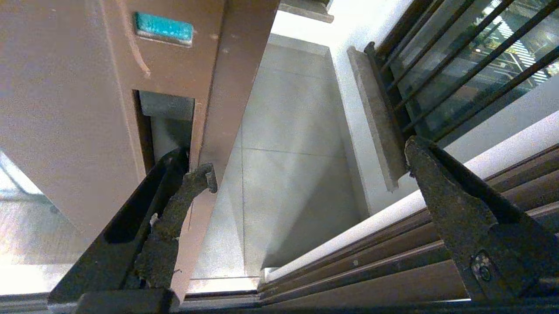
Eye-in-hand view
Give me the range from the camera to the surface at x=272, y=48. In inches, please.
Its depth is about 60.7 in.
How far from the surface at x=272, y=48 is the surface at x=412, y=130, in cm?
My estimate is 86.6 cm.
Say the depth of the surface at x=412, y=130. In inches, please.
I'd say 44.1 in.
